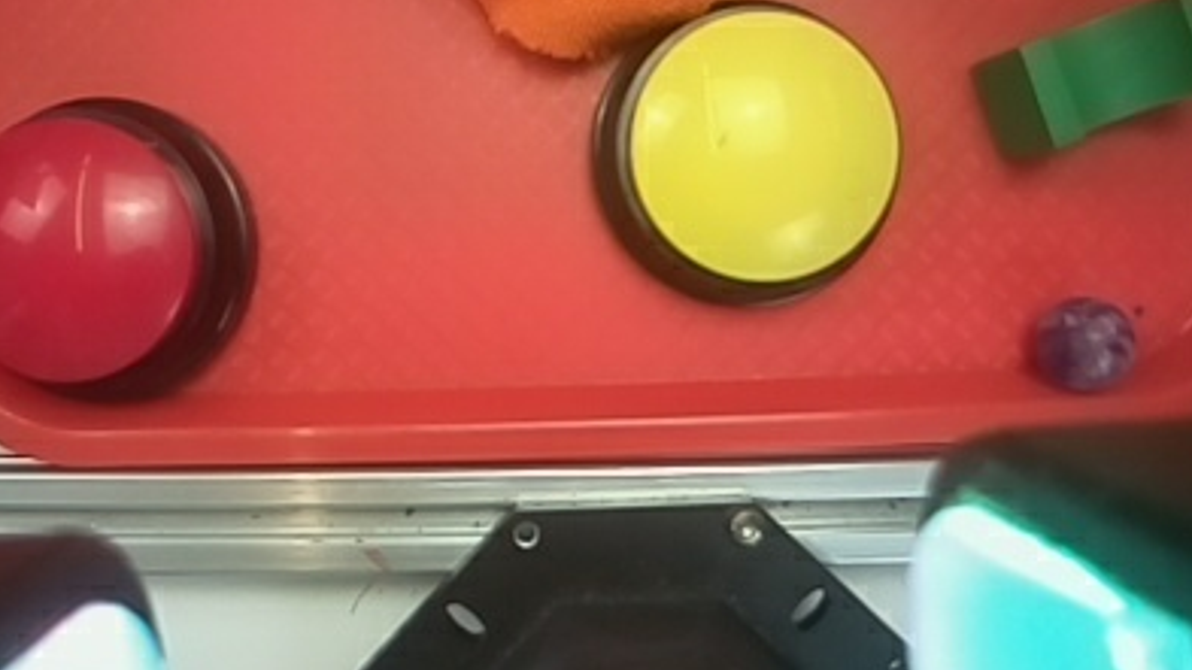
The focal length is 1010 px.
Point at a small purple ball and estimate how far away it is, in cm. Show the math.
Position in the image: (1087, 347)
Endpoints: (1029, 345), (1135, 345)
Apparent size = 1135 - 1029 = 106 px
Real size ≈ 2.8 cm
Depth = focal length × real size / apparent size = 1010 × 2.8 / 106 = 26.7 cm
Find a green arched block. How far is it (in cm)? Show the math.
Position in the image: (1111, 74)
Endpoints: (1088, 22), (1126, 121)
Apparent size = √((1126 - 1088)² + (121 - 22)²) = 106 px
Real size ≈ 3.1 cm
Depth = focal length × real size / apparent size = 1010 × 3.1 / 106 = 29.5 cm
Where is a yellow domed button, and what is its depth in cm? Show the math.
Position in the image: (756, 140)
Endpoints: (613, 225), (887, 88)
Apparent size = √((887 - 613)² + (225 - 88)²) = 306 px
Real size ≈ 8.1 cm
Depth = focal length × real size / apparent size = 1010 × 8.1 / 306 = 26.7 cm
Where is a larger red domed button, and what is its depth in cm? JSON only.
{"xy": [77, 247], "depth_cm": 26.0}
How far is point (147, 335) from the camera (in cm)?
26.5
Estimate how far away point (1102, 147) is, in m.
0.295
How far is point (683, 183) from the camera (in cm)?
25.9
